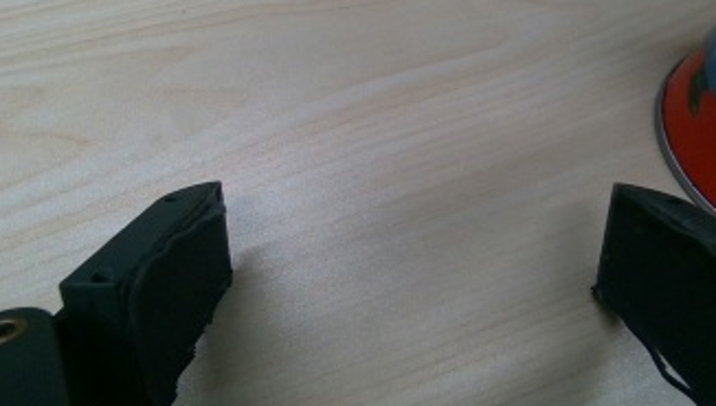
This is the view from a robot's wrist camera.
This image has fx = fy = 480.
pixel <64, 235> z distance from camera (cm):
11.3
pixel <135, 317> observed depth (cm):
6.3
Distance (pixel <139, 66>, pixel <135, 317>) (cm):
9.5
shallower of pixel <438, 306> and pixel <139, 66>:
pixel <438, 306>
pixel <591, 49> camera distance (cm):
13.3
